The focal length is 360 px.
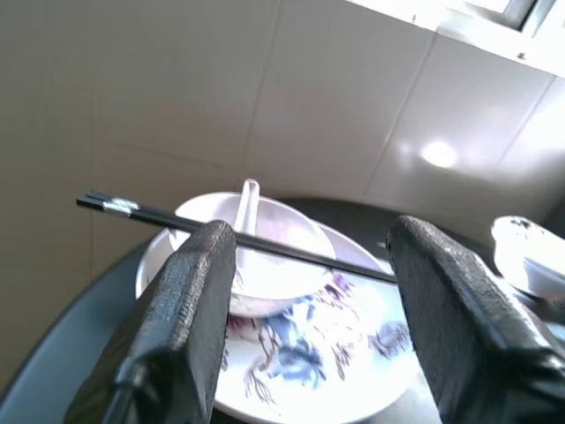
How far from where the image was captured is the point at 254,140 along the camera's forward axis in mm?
476

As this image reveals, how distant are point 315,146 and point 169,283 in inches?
17.23

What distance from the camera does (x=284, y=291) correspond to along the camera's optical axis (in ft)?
0.919

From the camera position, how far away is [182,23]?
0.393 meters

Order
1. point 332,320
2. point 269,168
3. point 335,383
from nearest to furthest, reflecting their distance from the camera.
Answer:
point 335,383 → point 332,320 → point 269,168

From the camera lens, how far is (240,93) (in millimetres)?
441

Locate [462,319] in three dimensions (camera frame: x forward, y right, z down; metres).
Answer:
(0.062, 0.032, 0.020)

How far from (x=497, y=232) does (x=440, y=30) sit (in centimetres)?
26.5

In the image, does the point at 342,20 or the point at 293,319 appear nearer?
the point at 293,319

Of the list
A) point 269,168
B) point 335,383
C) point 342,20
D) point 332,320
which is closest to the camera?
point 335,383

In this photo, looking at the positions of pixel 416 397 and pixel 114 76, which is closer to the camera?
pixel 416 397

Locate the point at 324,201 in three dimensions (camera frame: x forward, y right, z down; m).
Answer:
(0.533, 0.063, -0.009)

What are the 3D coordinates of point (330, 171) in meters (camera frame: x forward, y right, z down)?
(0.512, 0.070, -0.052)

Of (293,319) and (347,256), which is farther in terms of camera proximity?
(347,256)

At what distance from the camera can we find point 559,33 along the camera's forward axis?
509 mm

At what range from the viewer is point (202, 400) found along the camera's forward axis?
0.065 meters

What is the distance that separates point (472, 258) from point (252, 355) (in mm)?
205

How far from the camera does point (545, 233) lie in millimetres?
482

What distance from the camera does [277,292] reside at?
11.05 inches

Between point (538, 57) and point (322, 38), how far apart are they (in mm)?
354

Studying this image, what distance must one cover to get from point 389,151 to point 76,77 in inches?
16.13

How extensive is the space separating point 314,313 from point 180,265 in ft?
0.773

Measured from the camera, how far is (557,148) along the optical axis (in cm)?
52.8
